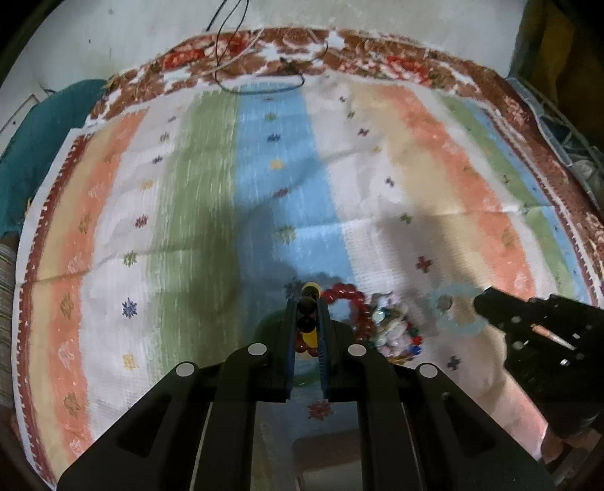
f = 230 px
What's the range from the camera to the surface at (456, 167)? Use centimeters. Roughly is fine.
32 centimeters
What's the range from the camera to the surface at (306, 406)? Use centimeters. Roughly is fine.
17 centimeters
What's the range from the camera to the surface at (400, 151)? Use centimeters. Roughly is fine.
32 centimeters
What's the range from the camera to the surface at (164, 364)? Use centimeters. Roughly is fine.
17 centimeters
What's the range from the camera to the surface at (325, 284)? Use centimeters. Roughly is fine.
22 centimeters
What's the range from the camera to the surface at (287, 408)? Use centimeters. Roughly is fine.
17 centimeters
